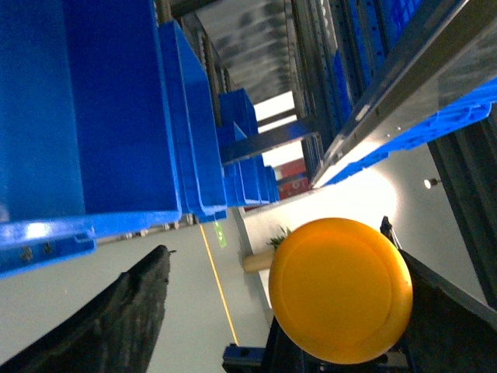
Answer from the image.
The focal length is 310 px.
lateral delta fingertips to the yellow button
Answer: right by 17 millimetres
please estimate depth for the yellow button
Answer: 86 millimetres
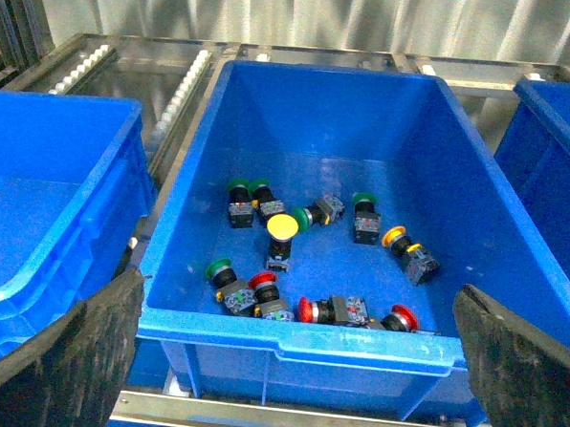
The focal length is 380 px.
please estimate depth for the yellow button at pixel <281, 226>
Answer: 519 millimetres
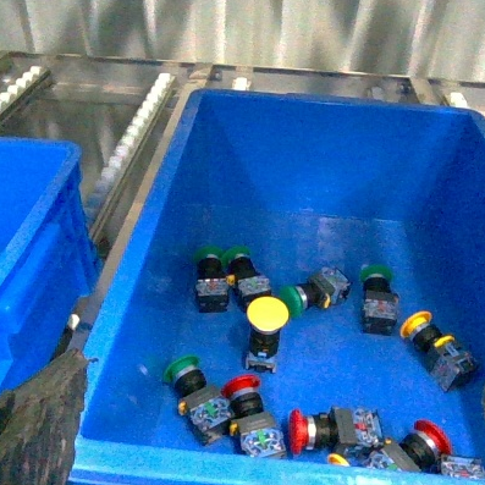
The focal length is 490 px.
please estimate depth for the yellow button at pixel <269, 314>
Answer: 496 millimetres
